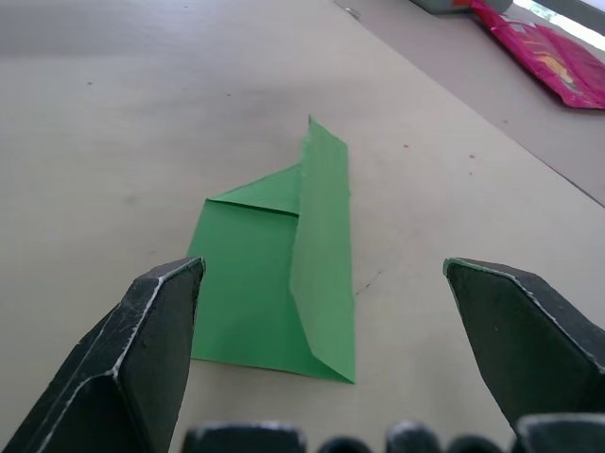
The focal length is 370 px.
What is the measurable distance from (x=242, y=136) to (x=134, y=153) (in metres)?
0.054

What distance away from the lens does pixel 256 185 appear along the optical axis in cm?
17.3

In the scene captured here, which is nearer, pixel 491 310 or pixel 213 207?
pixel 491 310

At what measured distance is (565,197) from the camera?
0.236m

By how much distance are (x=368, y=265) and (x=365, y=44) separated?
241mm

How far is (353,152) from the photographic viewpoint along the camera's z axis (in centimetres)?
20.8

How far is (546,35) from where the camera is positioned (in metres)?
0.427

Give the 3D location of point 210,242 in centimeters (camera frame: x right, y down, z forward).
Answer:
(-3.8, 0.7, 15.0)

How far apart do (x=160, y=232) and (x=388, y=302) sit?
96 mm

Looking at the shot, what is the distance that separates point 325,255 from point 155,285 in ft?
0.264

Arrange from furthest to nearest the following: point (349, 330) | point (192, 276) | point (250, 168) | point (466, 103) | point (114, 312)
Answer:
point (466, 103), point (250, 168), point (349, 330), point (192, 276), point (114, 312)

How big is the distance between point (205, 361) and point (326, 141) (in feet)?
0.437

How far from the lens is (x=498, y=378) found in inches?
3.14

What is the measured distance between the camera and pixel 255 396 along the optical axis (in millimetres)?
112

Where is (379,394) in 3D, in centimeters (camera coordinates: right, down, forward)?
(2.5, 5.6, 12.1)

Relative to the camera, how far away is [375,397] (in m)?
0.121

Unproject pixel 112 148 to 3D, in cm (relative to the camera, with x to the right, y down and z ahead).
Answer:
(-9.1, -3.6, 17.4)

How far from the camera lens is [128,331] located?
0.204 feet

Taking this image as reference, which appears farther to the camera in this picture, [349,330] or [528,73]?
[528,73]

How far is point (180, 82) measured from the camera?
0.219 metres

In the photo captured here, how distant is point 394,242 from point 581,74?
359 millimetres

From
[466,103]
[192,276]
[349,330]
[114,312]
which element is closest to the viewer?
[114,312]

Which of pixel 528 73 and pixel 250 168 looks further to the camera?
pixel 528 73
